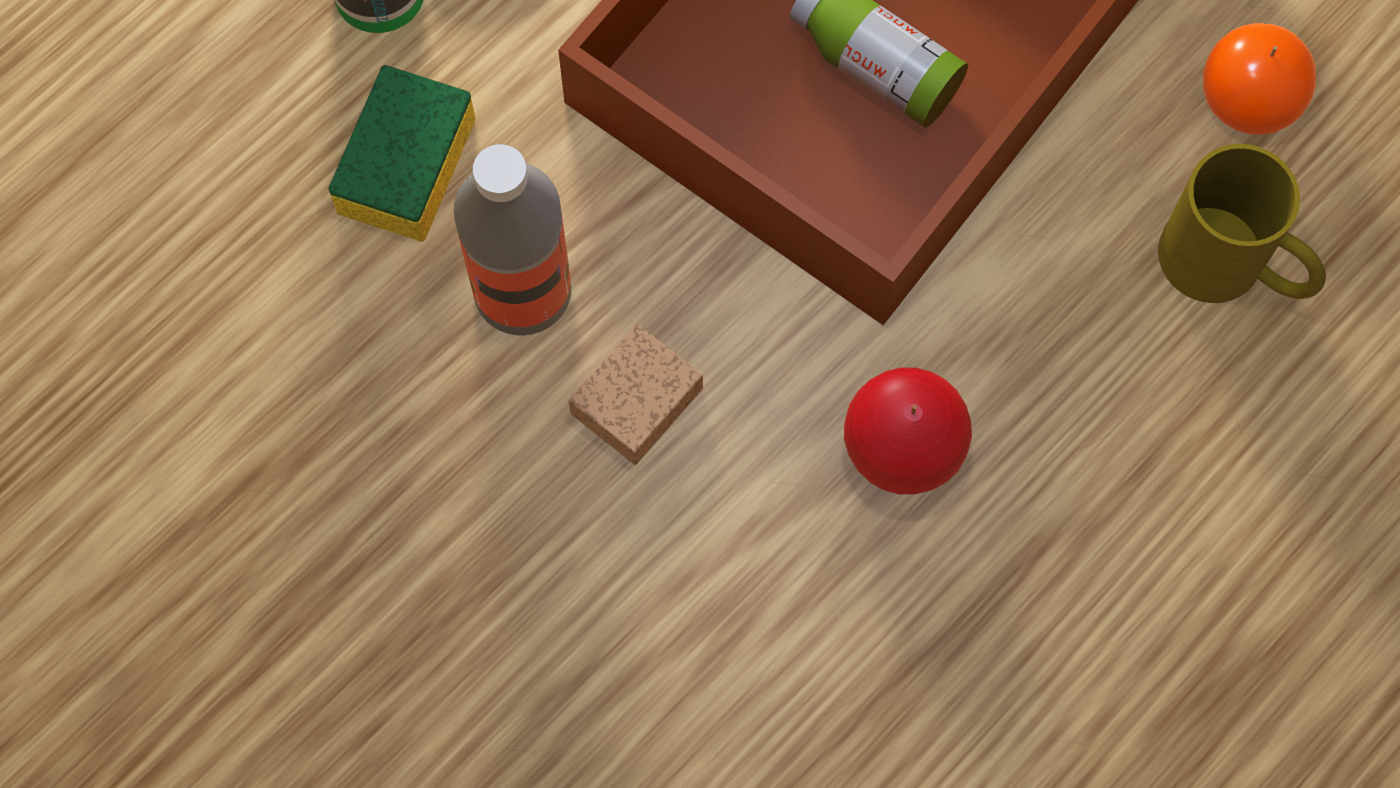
Question: i need the depth for the box near (x=636, y=394)
Answer: 140 centimetres

Question: Tell me how far into the scene the mug near (x=1240, y=211) sits, measured from the camera.
Answer: 146 centimetres

Question: Based on this photo, what's the distance between the point at (x=649, y=57) and the mug near (x=1240, y=211)?
Answer: 40 centimetres

